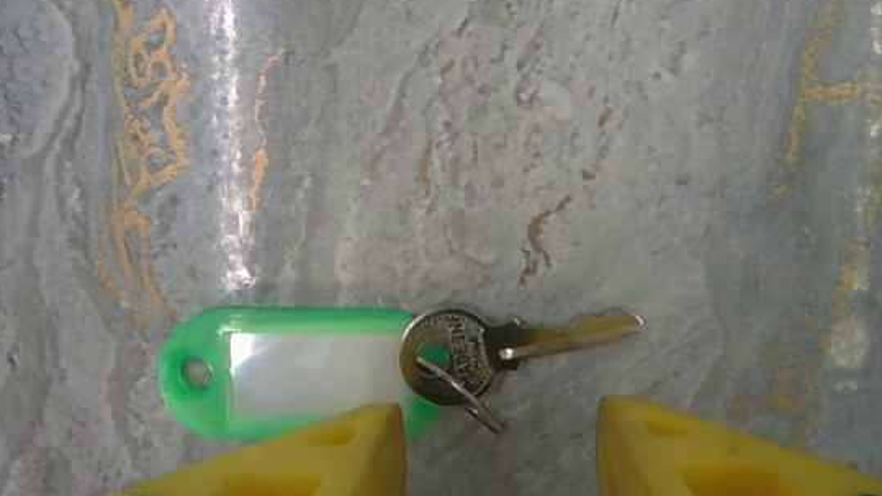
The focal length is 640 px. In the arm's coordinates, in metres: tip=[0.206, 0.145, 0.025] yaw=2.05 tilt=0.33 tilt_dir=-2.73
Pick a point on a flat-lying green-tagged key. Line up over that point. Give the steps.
Flat-lying green-tagged key: pixel (450, 354)
Going straight down, the gripper lands at: (497, 392)
Error right in the picture ≈ -0.008 m
Error up in the picture ≈ 0.006 m
Picture right, in the arm's axes = (cos(yaw), sin(yaw)) = (cos(2.05), sin(2.05)) = (-0.461, 0.887)
Picture up, in the arm's axes = (-sin(yaw), cos(yaw)) = (-0.887, -0.461)
Move = error right · picture right + error up · picture up = -0.008 · (-0.461, 0.887) + 0.006 · (-0.887, -0.461) = (-0.002, -0.010) m
Target = tip + move = (0.206, 0.145) + (-0.002, -0.010) = (0.204, 0.135) m
Length of the move = √((-0.002)² + (-0.010)²) = 0.010 m
Lined up before moving (within 0.02 m)? 0.010 < 0.02, so yes
